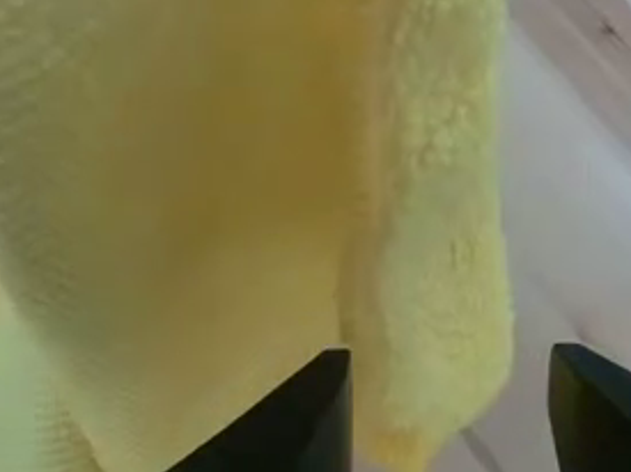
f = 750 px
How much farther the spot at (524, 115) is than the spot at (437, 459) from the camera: 4 cm.
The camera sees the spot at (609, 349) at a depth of 20 cm.
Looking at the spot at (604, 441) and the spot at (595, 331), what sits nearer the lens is the spot at (604, 441).
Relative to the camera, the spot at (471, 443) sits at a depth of 18 cm.
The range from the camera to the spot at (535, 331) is 19 cm.
